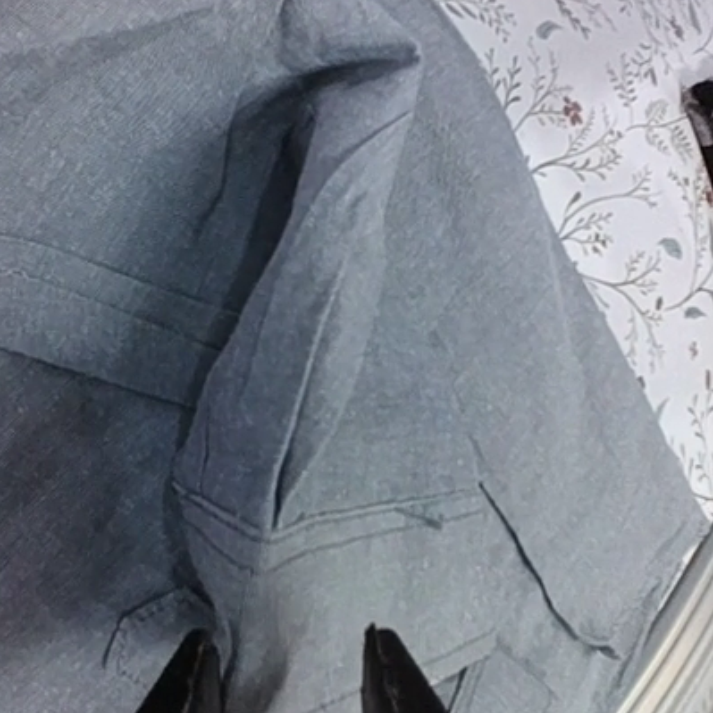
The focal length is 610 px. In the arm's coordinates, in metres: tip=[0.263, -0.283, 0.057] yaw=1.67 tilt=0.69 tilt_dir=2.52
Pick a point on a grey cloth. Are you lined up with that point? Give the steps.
Grey cloth: at (158, 306)
Spot straight below the gripper: (250, 620)
Error right in the picture ≈ -0.009 m
Error up in the picture ≈ 0.062 m
Picture right, in the arm's axes = (cos(yaw), sin(yaw)) = (cos(1.67), sin(1.67)) = (-0.099, 0.995)
Picture up, in the arm's axes = (-sin(yaw), cos(yaw)) = (-0.995, -0.099)
Move = error right * picture right + error up * picture up = -0.009 * (-0.099, 0.995) + 0.062 * (-0.995, -0.099) = (-0.061, -0.015) m
Goal = tip + move = (0.263, -0.283) + (-0.061, -0.015) = (0.202, -0.298) m
Length of the move = sqrt((-0.061)^2 + (-0.015)^2) = 0.063 m
Lined up (within 0.02 m)? 0.063 >= 0.02, so no
